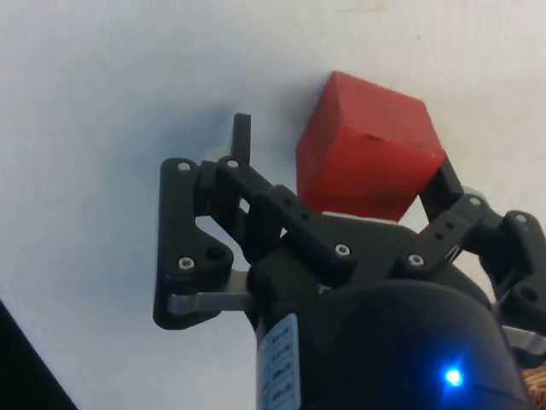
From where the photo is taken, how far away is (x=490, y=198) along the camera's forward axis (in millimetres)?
301

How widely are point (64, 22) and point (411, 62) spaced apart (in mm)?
158

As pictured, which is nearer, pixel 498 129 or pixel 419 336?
pixel 419 336

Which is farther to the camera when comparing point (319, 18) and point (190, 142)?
point (190, 142)

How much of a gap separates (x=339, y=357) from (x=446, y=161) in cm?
13.9

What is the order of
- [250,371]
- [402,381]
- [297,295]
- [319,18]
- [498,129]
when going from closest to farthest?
[402,381] → [297,295] → [319,18] → [498,129] → [250,371]

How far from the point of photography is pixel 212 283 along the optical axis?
0.148m

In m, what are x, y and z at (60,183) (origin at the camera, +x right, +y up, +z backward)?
(-0.120, 0.017, -0.294)

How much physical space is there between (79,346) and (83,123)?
207mm

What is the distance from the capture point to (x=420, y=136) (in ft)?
0.736

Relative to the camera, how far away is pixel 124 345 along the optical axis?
1.320 feet

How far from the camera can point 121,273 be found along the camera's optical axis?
346 millimetres

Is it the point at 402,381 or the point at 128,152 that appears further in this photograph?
the point at 128,152

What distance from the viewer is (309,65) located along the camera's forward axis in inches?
9.62

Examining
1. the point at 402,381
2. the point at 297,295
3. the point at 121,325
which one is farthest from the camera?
the point at 121,325

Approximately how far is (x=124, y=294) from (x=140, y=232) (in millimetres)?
63

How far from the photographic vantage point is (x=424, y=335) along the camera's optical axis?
0.109 m

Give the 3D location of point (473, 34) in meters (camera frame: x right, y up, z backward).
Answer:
(0.089, 0.080, -0.234)

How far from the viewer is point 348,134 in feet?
0.686

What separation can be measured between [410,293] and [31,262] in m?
0.290

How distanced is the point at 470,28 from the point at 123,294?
268 millimetres

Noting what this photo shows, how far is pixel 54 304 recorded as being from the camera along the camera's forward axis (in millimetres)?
368

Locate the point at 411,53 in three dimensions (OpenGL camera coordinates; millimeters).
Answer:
(63, 74, -240)
